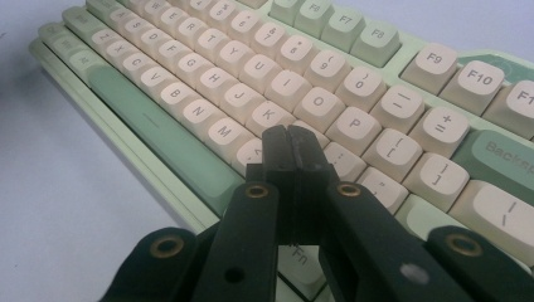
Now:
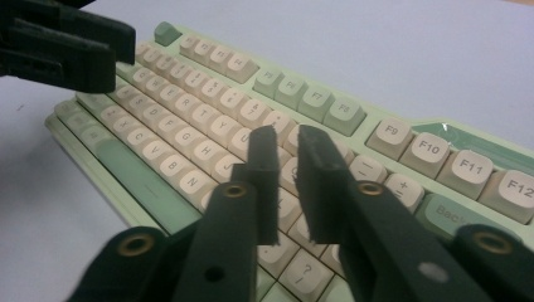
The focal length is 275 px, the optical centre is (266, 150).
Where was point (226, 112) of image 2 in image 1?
[237, 38]
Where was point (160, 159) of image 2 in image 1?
[161, 86]
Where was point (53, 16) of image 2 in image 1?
moved
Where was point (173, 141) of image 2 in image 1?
[175, 68]
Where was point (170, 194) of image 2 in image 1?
[172, 124]
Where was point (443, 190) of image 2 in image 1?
[492, 128]
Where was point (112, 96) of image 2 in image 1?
[104, 19]
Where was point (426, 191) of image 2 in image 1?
[471, 129]
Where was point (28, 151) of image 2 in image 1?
[11, 81]
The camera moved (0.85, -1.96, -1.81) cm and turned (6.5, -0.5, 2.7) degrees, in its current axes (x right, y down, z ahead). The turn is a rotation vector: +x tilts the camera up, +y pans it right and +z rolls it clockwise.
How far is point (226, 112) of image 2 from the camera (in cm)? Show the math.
Match in image 1: (237, 38)
Lens distortion: small
Corrected for the turn = (237, 38) rotated by (-6.5, 0.5, -2.7) degrees = (236, 74)
Disparity in y = 74 − 112 = -38 px
Pixels from centre = 74 − 150 = -76 px
Depth = (focal length × move down − pixels from centre × move ahead) ÷ disparity = (275 × (-1.96) − (-76) × (-1.81)) ÷ (-38) = (-539 − 137.56) ÷ (-38) = -676.56 ÷ (-38) = 17.8 cm
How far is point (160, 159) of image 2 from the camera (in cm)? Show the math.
Match in image 1: (161, 86)
Lens distortion: small
Corrected for the turn = (161, 86) rotated by (-6.5, 0.5, -2.7) degrees = (164, 123)
Disparity in y = 123 − 159 = -36 px
Pixels from centre = 123 − 150 = -27 px
Depth = (focal length × move down − pixels from centre × move ahead) ÷ disparity = (275 × (-1.96) − (-27) × (-1.81)) ÷ (-36) = (-539 − 48.87) ÷ (-36) = -587.87 ÷ (-36) = 16.3 cm
